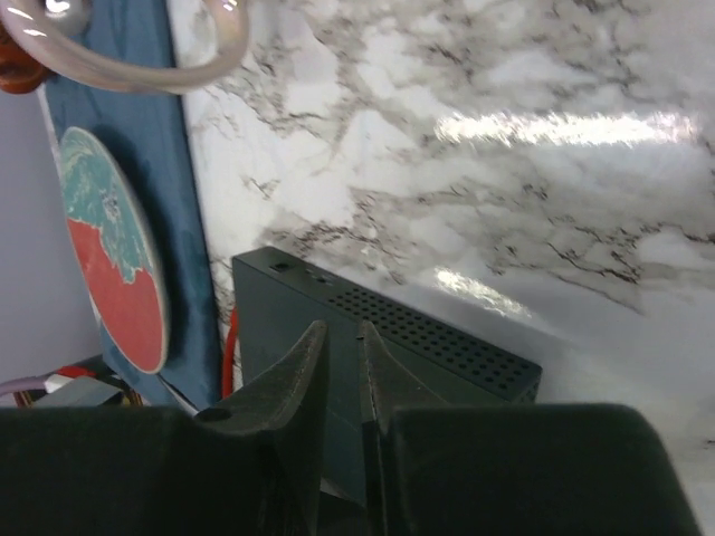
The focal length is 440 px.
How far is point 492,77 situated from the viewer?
13.5cm

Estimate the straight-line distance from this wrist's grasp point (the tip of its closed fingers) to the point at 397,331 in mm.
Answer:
28

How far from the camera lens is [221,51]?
17.6 centimetres

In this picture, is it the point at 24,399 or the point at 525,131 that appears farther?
the point at 24,399

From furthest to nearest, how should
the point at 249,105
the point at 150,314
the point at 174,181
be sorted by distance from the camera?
the point at 150,314, the point at 174,181, the point at 249,105

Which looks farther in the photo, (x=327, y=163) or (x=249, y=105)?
(x=249, y=105)

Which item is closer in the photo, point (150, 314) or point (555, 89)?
point (555, 89)

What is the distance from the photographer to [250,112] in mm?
226

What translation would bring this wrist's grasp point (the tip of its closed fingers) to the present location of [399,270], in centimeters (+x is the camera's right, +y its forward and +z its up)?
(2.2, 3.6, 1.9)

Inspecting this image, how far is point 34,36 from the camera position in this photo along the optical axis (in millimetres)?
133

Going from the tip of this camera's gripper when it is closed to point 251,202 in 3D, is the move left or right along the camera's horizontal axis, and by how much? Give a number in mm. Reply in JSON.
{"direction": "left", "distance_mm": 55}

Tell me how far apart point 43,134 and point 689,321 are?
65.5 centimetres

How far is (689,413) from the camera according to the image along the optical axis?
12.2 cm

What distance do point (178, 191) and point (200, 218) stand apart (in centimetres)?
2.3

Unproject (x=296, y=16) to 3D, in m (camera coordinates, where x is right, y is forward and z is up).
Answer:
(-0.027, 0.186, 0.108)

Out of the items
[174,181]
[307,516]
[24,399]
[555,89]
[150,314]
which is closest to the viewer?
[307,516]

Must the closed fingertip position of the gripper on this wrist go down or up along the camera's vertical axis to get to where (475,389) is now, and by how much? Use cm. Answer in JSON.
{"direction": "down", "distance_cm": 1.9}

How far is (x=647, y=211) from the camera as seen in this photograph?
11.6 cm

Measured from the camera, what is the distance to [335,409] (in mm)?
198

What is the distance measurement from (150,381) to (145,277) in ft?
0.487

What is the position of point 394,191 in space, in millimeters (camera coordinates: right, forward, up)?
(14, 174, 31)

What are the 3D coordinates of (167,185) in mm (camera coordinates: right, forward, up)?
(-130, 293, 57)

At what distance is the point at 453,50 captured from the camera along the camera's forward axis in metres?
0.142

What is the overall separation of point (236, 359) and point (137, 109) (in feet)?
0.613

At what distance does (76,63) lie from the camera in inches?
5.48

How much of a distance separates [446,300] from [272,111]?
0.412 feet

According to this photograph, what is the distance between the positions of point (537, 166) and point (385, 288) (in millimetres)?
83
